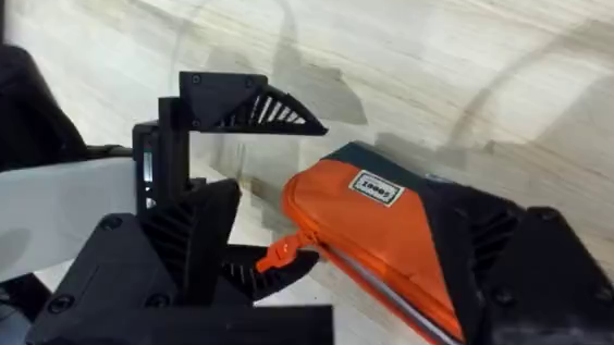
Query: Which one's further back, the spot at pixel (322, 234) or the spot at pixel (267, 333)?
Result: That would be the spot at pixel (322, 234).
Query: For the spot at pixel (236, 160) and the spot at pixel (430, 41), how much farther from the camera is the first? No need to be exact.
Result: By about 13 centimetres.
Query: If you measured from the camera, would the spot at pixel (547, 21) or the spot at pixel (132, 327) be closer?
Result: the spot at pixel (132, 327)
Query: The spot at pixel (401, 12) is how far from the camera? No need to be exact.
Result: About 31 centimetres.
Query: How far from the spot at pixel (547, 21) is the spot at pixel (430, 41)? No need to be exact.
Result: 8 centimetres
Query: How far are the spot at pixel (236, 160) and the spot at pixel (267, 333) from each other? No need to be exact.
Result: Roughly 34 centimetres in a straight line.
